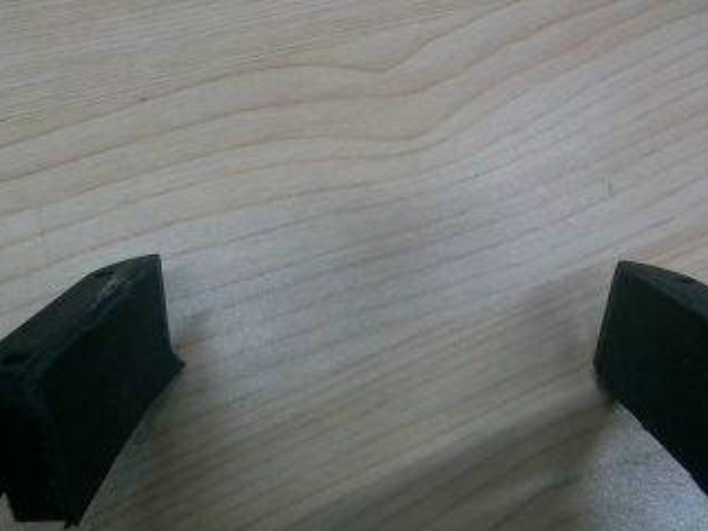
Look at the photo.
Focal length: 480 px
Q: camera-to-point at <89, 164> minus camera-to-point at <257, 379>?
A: 0.021m
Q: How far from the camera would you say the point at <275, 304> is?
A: 0.104m
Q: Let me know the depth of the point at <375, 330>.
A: 0.102m
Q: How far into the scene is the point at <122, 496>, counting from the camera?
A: 0.087m
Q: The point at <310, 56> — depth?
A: 0.136m
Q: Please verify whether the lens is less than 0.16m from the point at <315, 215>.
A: yes
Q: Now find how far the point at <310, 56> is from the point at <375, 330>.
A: 0.082m
